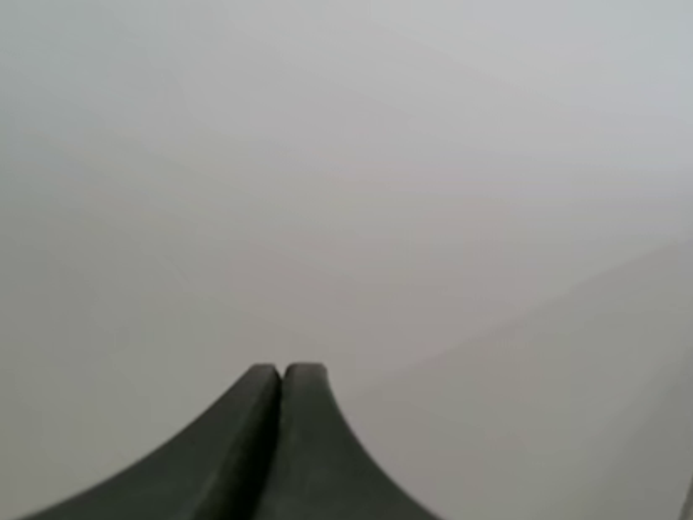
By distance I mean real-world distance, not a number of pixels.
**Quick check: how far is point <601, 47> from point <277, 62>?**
24.3 centimeters.

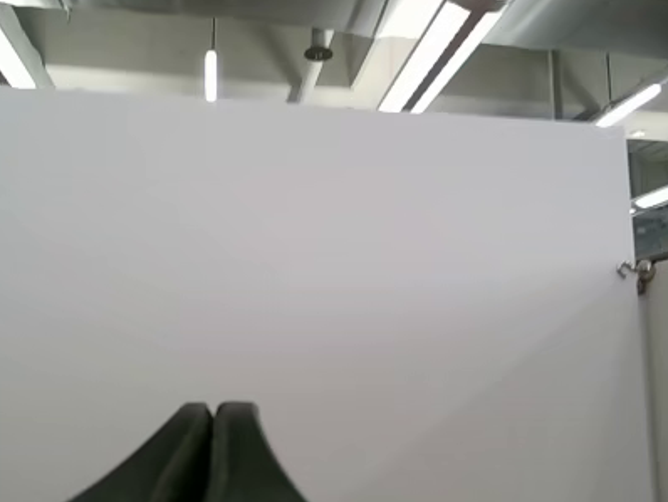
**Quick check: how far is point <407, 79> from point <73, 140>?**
249.9 centimeters.

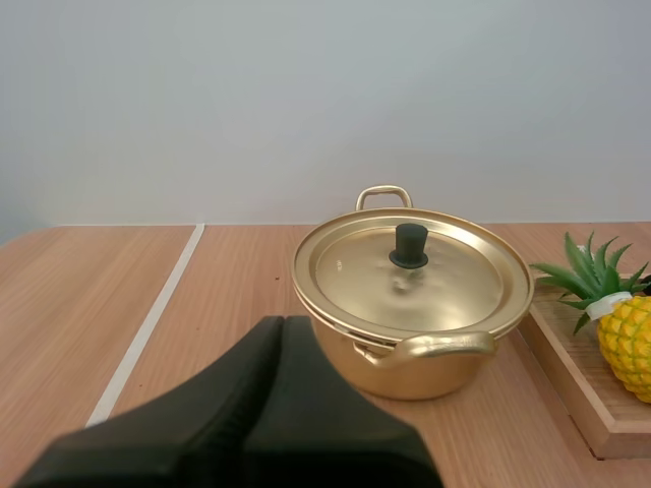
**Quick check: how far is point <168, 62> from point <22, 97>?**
16.2 centimeters.

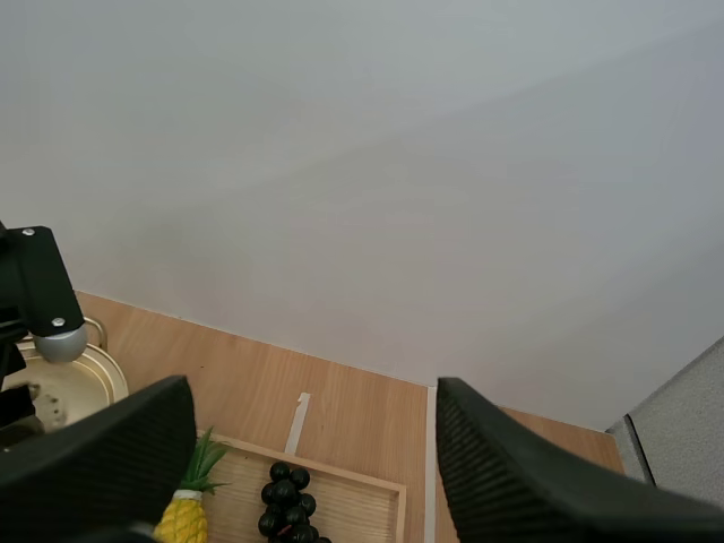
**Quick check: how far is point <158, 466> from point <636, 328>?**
52.0 centimeters.

